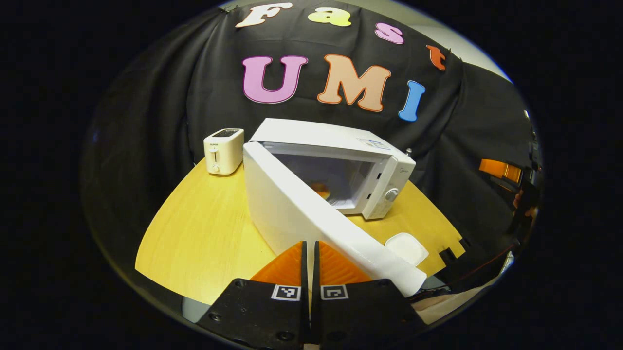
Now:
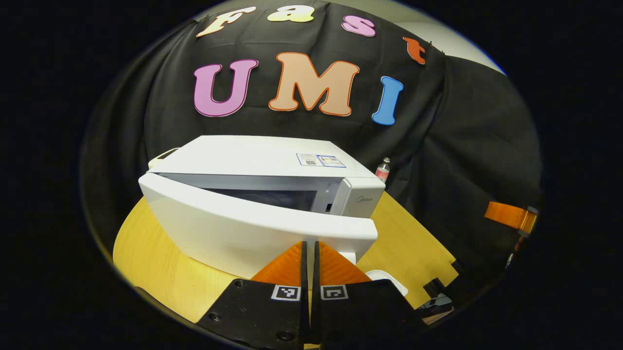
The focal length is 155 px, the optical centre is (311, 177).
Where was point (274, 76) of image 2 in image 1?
[321, 73]
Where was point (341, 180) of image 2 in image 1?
[390, 156]
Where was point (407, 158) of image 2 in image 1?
[425, 151]
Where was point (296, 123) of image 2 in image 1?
[336, 114]
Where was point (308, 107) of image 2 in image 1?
[349, 102]
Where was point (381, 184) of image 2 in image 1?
[414, 163]
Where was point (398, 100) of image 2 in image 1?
[420, 101]
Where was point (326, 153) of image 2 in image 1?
[373, 139]
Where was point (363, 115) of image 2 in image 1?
[392, 112]
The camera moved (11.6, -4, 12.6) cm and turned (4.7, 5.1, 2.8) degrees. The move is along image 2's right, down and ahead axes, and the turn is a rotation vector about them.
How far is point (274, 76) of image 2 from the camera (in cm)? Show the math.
In image 1: (321, 73)
Lens distortion: too large to triangulate
Depth by eye ≈ 46.9 cm
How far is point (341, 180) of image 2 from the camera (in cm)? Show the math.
In image 1: (390, 156)
Lens distortion: too large to triangulate
Depth by eye ≈ 23.3 cm
